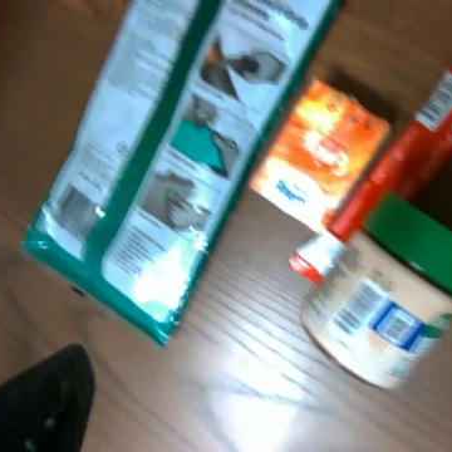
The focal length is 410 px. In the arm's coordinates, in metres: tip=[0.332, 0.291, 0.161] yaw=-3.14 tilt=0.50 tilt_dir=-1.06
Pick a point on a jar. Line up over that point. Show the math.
Jar: pixel (382, 309)
Spot straight below the gripper: (341, 296)
Error right in the image ≈ 0.019 m
Error up in the image ≈ -0.004 m
Image right, in the arm's axes = (cos(yaw), sin(yaw)) = (cos(-3.14), sin(-3.14)) = (-1.000, -0.002)
Image up, in the arm's axes = (-sin(yaw), cos(yaw)) = (0.002, -1.000)
Move = error right × image right + error up × image up = 0.019 × (-1.000, -0.002) + (-0.004) × (0.002, -1.000) = (-0.019, 0.004) m
Target = tip + move = (0.332, 0.291) + (-0.019, 0.004) = (0.313, 0.295) m
Distance to move = √((-0.019)² + 0.004²) = 0.019 m
Lined up to begin with (within 0.02 m)? 0.019 < 0.02, so yes
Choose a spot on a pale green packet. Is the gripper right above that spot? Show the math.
Pale green packet: pixel (209, 58)
Spot straight below the gripper: (341, 296)
Error right in the image ≈ -0.089 m
Error up in the image ≈ 0.139 m
Image right, in the arm's axes = (cos(yaw), sin(yaw)) = (cos(-3.14), sin(-3.14)) = (-1.000, -0.002)
Image up, in the arm's axes = (-sin(yaw), cos(yaw)) = (0.002, -1.000)
Move = error right × image right + error up × image up = -0.089 × (-1.000, -0.002) + 0.139 × (0.002, -1.000) = (0.089, -0.139) m
Target = tip + move = (0.332, 0.291) + (0.089, -0.139) = (0.421, 0.152) m
Distance to move = √(0.089² + (-0.139)²) = 0.165 m
Lined up (within 0.02 m)? 0.165 ≥ 0.02, so no
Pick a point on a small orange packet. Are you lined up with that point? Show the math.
Small orange packet: pixel (327, 146)
Spot straight below the gripper: (341, 296)
Error right in the image ≈ -0.013 m
Error up in the image ≈ 0.079 m
Image right, in the arm's axes = (cos(yaw), sin(yaw)) = (cos(-3.14), sin(-3.14)) = (-1.000, -0.002)
Image up, in the arm's axes = (-sin(yaw), cos(yaw)) = (0.002, -1.000)
Move = error right × image right + error up × image up = -0.013 × (-1.000, -0.002) + 0.079 × (0.002, -1.000) = (0.013, -0.079) m
Target = tip + move = (0.332, 0.291) + (0.013, -0.079) = (0.345, 0.212) m
Distance to move = √(0.013² + (-0.079)²) = 0.080 m
Lined up (within 0.02 m)? 0.080 ≥ 0.02, so no
